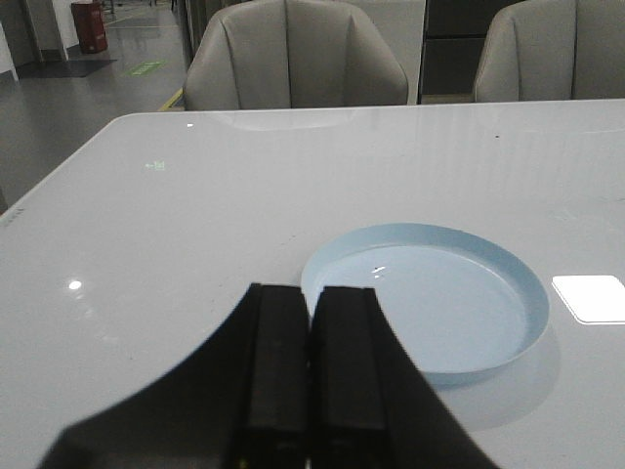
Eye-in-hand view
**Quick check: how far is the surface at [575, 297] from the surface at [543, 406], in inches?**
about 4.9 in

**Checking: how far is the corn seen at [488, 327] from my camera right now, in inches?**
I can't spot any corn.

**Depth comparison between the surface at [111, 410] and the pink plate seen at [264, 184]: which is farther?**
I can't tell, because I don't see any pink plate.

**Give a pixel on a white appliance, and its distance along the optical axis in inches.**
There isn't a white appliance in this view.

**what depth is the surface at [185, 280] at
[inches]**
about 16.4 in

